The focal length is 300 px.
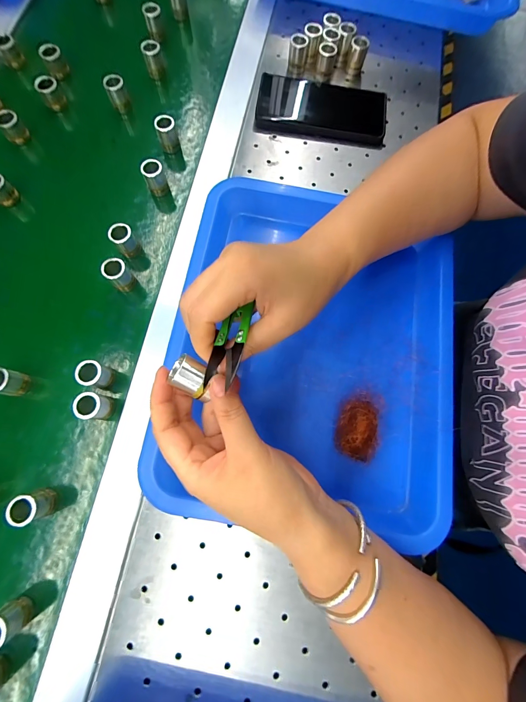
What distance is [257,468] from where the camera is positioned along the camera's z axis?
176 mm

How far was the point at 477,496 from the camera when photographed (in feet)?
0.791

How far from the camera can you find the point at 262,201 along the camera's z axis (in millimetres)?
325

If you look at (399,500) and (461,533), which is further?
(461,533)

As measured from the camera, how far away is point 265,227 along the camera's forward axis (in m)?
0.347

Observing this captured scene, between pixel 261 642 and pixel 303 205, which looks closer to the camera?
pixel 261 642

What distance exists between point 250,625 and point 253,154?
18.80 inches

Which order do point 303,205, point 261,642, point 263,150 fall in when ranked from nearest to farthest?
point 261,642 < point 303,205 < point 263,150

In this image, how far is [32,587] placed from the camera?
25.8 cm

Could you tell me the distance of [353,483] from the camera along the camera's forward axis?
27.4cm

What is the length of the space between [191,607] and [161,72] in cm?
60.0

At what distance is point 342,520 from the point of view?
0.202 meters

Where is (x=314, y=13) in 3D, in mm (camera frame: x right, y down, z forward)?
(77, -507, 451)

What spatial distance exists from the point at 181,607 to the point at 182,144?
0.486m

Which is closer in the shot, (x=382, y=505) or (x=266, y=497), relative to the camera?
(x=266, y=497)

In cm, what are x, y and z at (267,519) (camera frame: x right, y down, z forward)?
(0.2, 9.9, 17.6)

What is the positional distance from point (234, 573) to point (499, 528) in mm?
211

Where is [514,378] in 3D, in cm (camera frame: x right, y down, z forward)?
(18.9, 2.1, 22.5)

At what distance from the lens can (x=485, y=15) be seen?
0.408 meters

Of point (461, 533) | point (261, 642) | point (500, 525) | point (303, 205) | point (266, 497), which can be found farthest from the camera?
point (461, 533)

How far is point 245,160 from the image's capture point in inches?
14.14

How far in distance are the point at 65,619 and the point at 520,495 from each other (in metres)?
0.432

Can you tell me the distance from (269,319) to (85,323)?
22.9 centimetres
